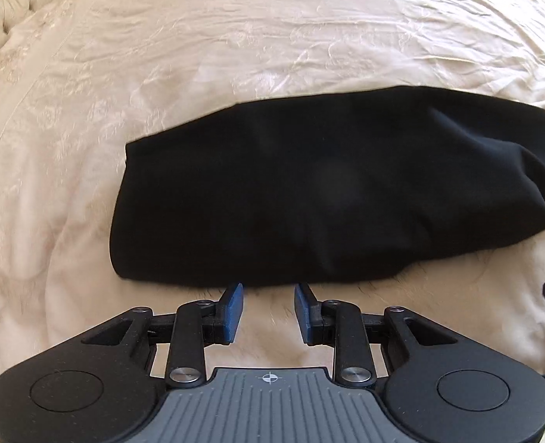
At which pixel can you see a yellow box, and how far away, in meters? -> no yellow box visible
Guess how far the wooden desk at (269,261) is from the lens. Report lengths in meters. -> no wooden desk visible
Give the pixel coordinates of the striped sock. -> not in view
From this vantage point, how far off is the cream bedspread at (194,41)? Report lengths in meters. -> 0.345
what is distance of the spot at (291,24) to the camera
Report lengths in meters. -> 0.338
